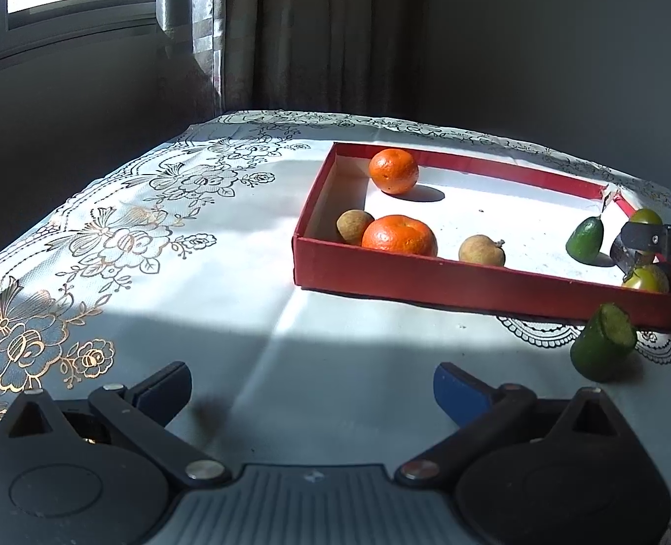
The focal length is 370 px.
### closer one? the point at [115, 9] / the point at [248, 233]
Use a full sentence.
From the camera's viewpoint, the closer of the point at [115, 9] and the point at [248, 233] is the point at [248, 233].

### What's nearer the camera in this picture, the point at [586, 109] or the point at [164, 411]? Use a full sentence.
The point at [586, 109] and the point at [164, 411] differ in depth, and the closer of them is the point at [164, 411].

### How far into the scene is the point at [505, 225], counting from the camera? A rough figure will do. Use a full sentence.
The depth of the point at [505, 225] is 12 in.

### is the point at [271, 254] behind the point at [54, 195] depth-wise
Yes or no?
No.

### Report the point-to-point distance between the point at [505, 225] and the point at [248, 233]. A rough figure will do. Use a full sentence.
The direct distance between the point at [505, 225] and the point at [248, 233] works out to 9 in.

